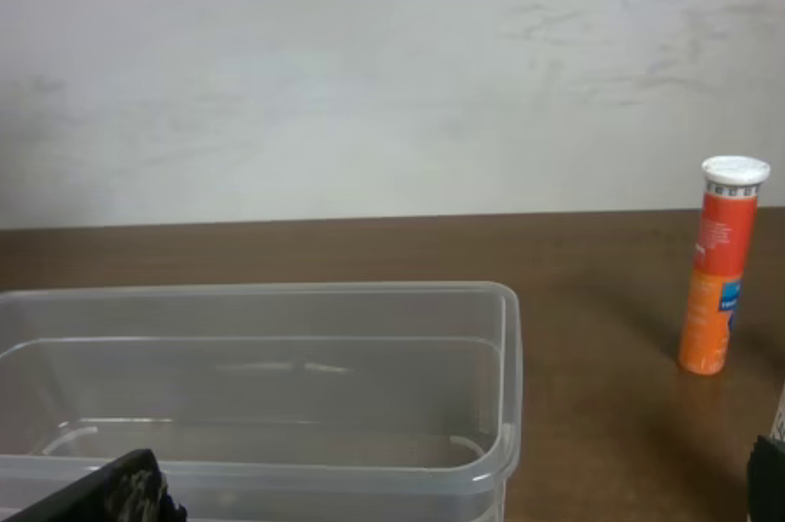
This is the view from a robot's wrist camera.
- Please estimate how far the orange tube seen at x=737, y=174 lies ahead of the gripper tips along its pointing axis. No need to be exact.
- 9 in
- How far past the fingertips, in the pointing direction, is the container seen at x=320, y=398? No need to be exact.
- 8 in
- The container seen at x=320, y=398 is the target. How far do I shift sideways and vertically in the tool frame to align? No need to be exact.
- Left: 3 in; down: 5 in
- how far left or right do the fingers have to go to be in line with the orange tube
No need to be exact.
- Right: 6 in
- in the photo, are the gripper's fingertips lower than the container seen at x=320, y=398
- Yes
